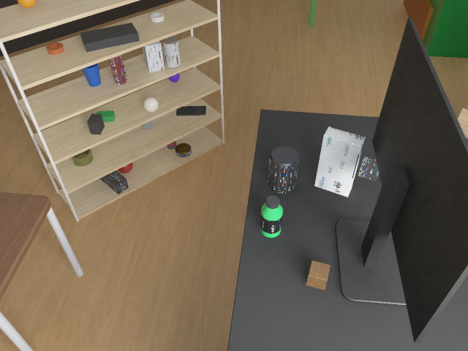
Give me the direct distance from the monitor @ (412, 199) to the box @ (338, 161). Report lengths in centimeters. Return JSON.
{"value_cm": 31.7}
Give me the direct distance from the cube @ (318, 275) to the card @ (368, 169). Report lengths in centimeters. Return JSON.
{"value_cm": 41.4}
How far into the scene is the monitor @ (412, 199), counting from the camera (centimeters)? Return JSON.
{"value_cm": 73.6}
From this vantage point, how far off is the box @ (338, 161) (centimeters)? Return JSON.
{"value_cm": 103.9}
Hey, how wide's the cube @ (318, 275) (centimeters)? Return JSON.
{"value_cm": 3.9}
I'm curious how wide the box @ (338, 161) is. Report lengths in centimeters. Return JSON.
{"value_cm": 9.2}
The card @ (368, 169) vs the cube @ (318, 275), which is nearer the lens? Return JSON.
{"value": "cube"}
